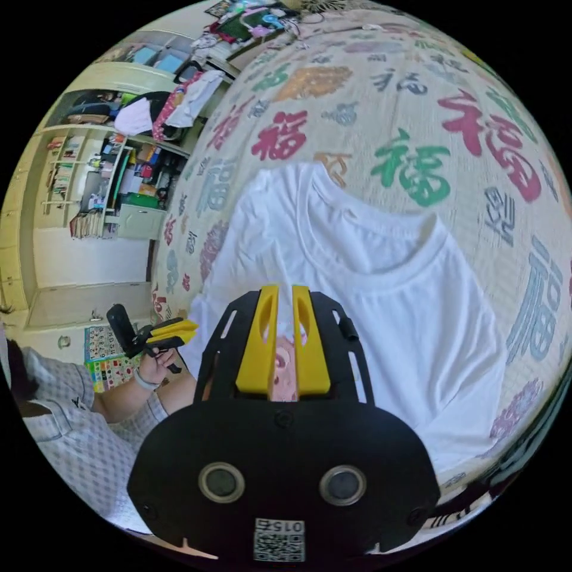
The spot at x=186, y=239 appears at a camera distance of 18 inches.
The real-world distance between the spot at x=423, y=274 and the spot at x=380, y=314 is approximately 3 inches.
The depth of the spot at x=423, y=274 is 6 inches.
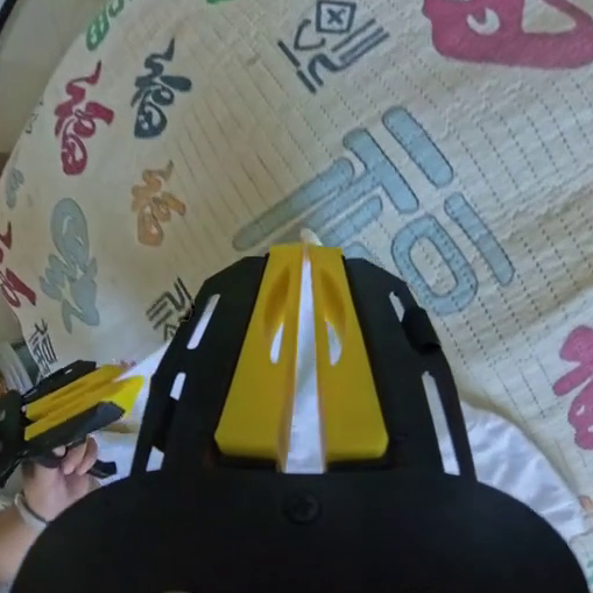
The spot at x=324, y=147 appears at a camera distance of 8 inches.
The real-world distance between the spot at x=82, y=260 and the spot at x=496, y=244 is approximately 15 inches.
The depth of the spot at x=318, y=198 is 8 inches.
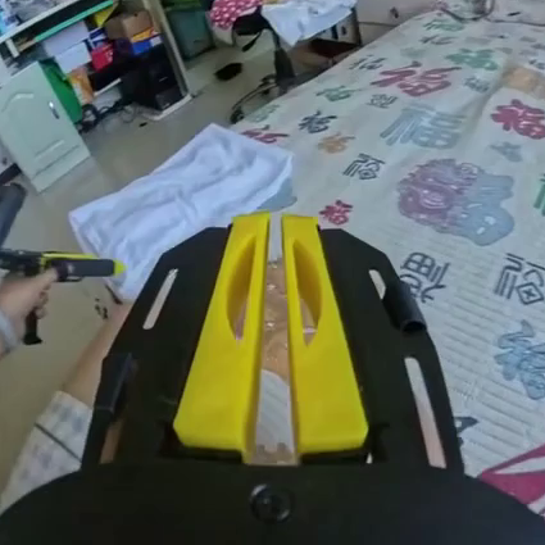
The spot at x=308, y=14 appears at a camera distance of 44 inches.
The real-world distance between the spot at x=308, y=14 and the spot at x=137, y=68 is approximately 50 inches.
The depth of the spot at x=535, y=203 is 17 inches.
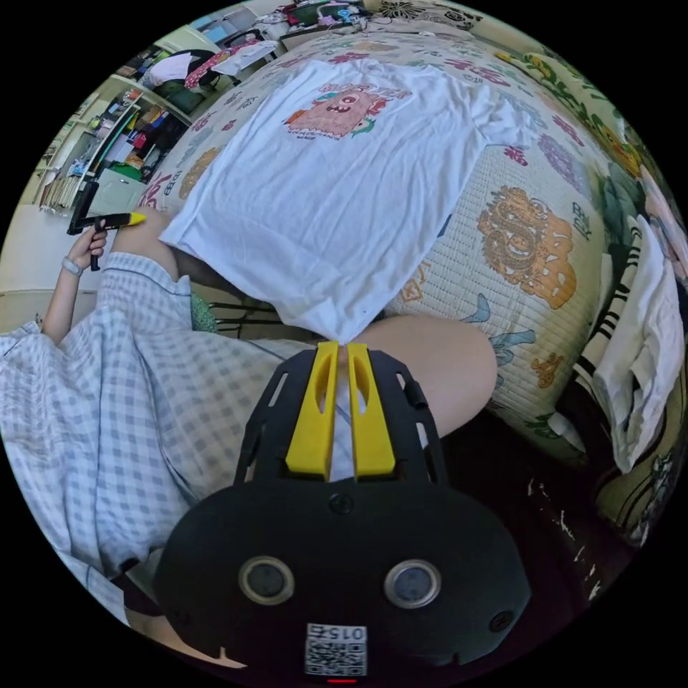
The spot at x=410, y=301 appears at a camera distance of 10 inches.
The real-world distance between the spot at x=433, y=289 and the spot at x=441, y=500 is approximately 9 inches.
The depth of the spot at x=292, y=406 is 3 inches.
